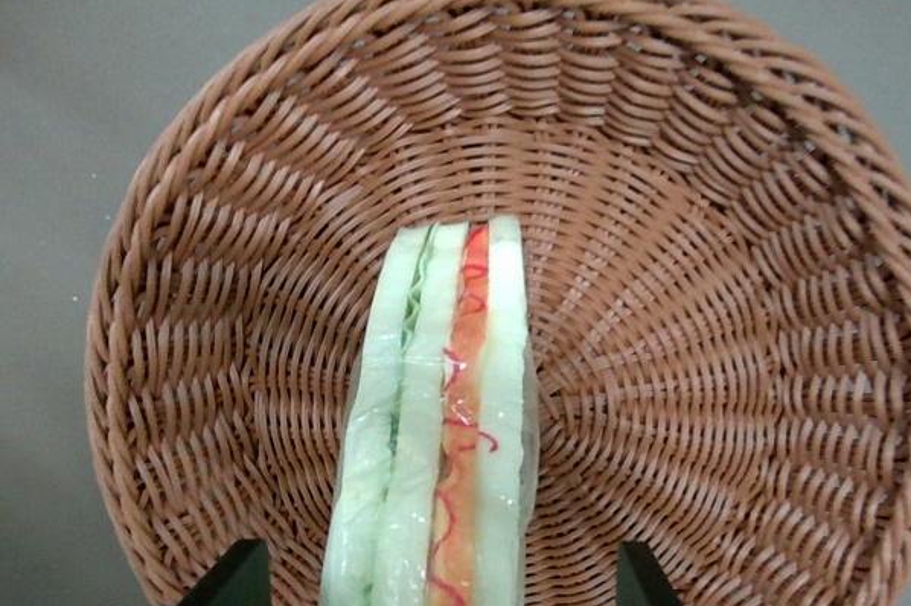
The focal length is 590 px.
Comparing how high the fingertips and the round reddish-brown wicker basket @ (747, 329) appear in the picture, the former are lower.
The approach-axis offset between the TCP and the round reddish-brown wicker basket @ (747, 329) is 3.0 in.
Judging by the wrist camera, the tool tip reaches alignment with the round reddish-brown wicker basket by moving up.
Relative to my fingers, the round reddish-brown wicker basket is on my right.
